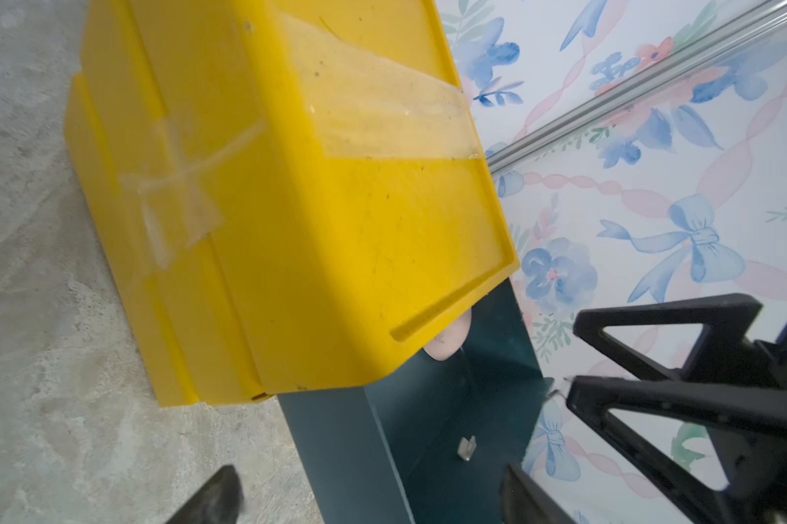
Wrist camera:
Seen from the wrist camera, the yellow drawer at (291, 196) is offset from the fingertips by 2.7cm to the left.
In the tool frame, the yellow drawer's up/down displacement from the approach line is 6.4cm up.
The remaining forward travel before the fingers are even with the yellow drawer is 4.9cm.
